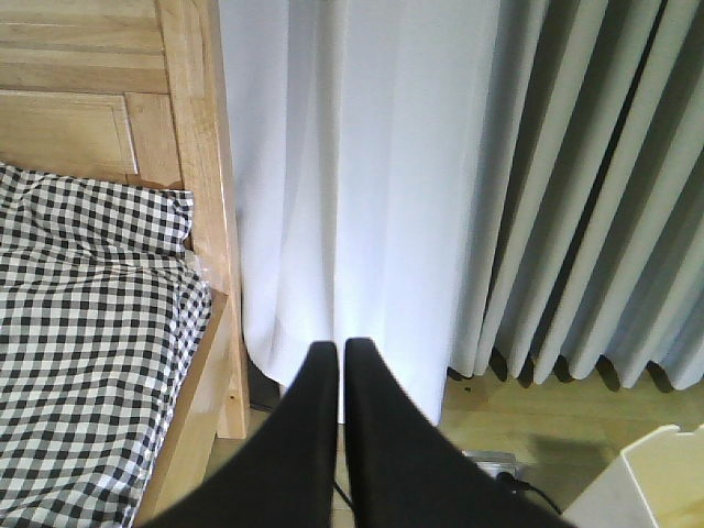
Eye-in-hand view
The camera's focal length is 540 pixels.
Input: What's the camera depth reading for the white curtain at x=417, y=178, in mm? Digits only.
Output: 916
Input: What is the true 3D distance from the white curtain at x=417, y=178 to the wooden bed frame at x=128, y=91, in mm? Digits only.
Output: 464
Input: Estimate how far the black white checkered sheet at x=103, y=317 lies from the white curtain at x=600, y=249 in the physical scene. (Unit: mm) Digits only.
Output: 914
